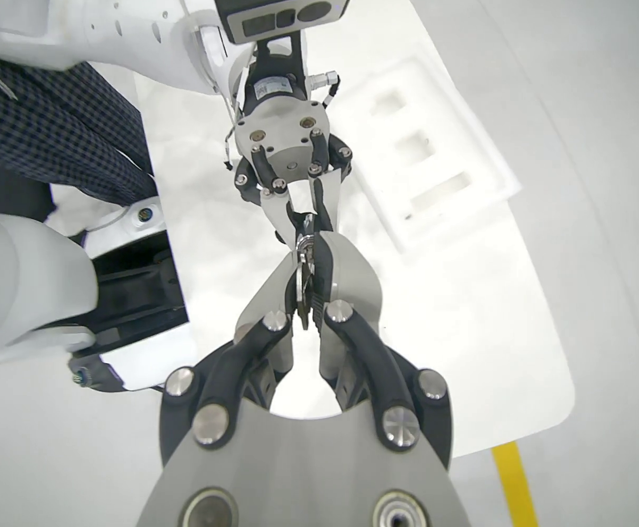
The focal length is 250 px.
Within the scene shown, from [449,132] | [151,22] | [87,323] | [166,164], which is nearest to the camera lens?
[151,22]

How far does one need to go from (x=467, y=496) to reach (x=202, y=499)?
4.421 ft

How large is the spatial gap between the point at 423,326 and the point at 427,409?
392mm

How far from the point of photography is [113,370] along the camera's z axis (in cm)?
75.3

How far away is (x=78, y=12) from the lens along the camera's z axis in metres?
0.22

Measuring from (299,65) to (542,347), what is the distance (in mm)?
531

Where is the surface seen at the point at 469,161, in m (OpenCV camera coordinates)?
(0.243, -0.165, 0.393)

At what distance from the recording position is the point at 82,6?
21.5cm

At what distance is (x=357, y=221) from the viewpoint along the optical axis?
0.45 meters

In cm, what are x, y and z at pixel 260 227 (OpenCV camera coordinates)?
(-11.4, -6.7, 46.6)

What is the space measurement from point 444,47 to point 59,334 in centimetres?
159.7

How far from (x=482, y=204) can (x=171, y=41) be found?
0.45 metres

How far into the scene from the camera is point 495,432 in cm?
40.4

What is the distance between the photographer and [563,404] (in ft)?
1.28

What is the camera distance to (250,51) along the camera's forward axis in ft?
0.65

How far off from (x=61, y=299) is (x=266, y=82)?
487 millimetres

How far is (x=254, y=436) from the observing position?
5.8cm

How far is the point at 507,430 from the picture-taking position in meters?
0.40

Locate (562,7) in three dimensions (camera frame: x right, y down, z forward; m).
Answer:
(1.123, -1.170, 0.926)

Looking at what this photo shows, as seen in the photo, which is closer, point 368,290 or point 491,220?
point 368,290

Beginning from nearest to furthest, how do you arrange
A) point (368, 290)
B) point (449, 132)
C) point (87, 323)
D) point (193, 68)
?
point (368, 290) → point (193, 68) → point (449, 132) → point (87, 323)

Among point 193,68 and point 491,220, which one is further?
point 491,220
